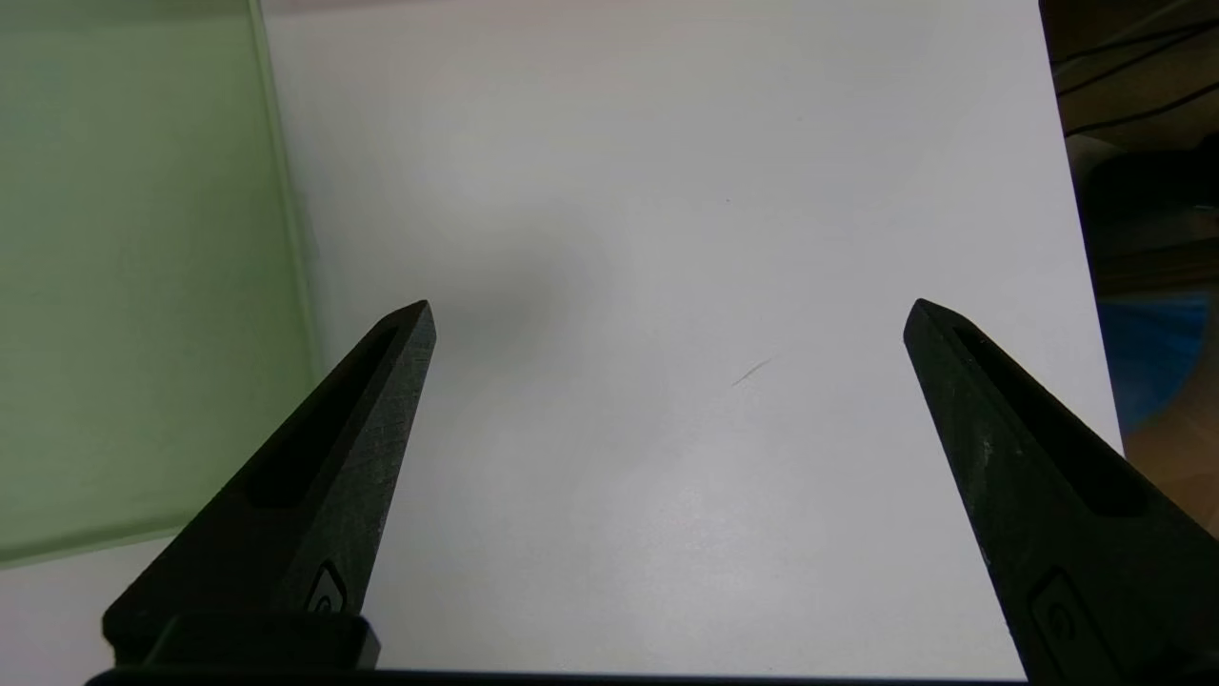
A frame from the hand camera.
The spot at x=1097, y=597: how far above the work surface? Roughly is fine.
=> 23 centimeters
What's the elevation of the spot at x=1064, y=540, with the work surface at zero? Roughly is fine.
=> 23 centimeters
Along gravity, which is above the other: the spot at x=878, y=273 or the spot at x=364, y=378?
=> the spot at x=364, y=378
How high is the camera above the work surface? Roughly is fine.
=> 30 centimeters
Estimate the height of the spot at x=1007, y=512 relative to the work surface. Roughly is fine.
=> 22 centimeters
